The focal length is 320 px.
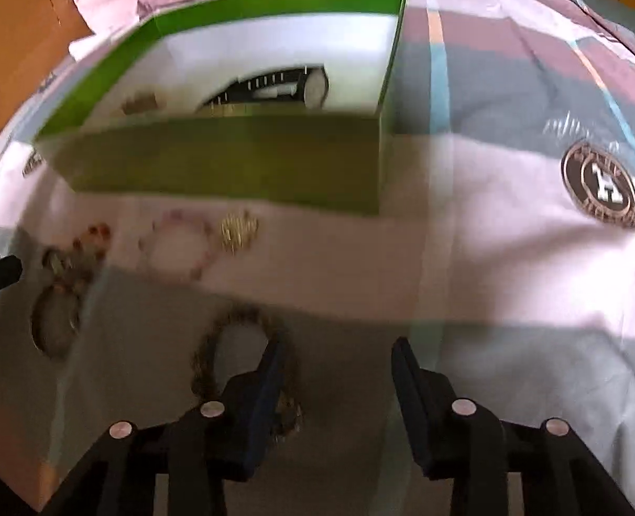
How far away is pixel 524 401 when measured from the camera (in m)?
0.119

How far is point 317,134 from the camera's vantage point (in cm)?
12.9

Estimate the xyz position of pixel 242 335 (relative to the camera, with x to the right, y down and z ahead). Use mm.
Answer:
(-38, 39, 156)

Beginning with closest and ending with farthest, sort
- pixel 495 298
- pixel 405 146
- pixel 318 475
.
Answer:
pixel 318 475, pixel 495 298, pixel 405 146

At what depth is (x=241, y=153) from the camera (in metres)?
0.151

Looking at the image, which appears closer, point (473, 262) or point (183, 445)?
point (183, 445)

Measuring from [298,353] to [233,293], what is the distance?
0.158 feet

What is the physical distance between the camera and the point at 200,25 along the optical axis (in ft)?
0.862

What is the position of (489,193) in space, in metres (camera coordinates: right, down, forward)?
(0.103, -0.039, 0.171)

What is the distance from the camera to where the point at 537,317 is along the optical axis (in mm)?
134

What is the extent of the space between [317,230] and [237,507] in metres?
0.151

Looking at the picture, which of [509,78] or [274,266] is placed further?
[509,78]

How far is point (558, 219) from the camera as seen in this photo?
15.7 cm

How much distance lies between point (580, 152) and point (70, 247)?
1.340 ft

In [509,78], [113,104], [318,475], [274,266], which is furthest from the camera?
[113,104]

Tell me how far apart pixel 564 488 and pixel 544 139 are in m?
0.233

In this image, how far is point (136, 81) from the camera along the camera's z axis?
0.880 ft

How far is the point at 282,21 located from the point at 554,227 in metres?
0.292

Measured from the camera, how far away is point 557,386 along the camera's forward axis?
0.117 meters

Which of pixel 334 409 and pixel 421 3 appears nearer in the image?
pixel 334 409

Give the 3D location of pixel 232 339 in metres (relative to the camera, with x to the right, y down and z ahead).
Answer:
(-0.043, 0.041, 0.156)

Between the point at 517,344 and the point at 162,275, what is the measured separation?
0.199 metres

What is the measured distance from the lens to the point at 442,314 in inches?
5.67
